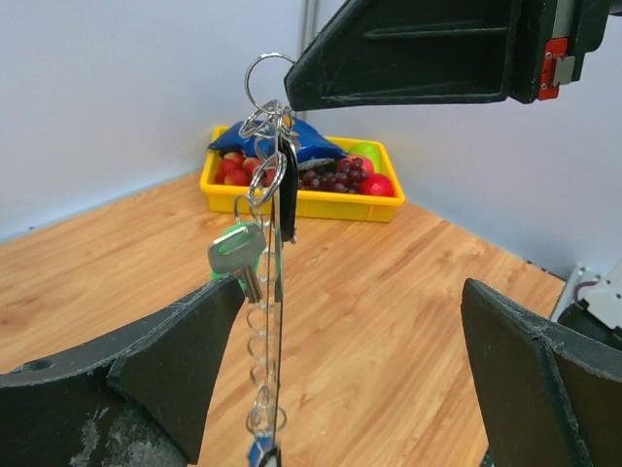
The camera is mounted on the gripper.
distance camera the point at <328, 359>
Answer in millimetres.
559 mm

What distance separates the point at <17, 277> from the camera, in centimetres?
61.9 cm

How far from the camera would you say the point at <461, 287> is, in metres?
0.697 m

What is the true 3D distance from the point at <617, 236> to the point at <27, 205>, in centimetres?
100.1 cm

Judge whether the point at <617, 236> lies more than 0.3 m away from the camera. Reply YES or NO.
YES

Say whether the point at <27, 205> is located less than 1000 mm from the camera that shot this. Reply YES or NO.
YES

